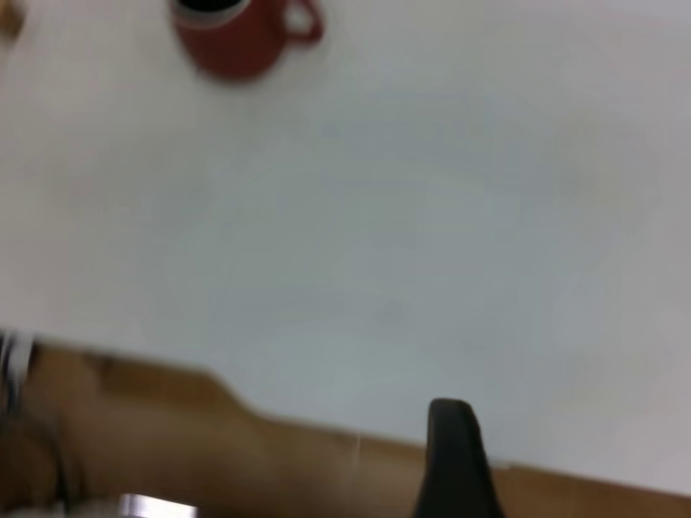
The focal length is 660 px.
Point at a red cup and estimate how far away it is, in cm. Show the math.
Position in the image: (235, 42)
Endpoints: (180, 39), (320, 39)
Apparent span = 320 - 180 = 140 px
Actual span ≈ 11.8 cm
Depth = focal length · actual span / apparent span = 660 · 11.8 / 140 = 55.6 cm
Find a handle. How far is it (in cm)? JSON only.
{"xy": [308, 38], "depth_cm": 56.9}
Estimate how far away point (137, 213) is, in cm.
55.4
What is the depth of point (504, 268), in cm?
52.2
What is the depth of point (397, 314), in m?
0.518
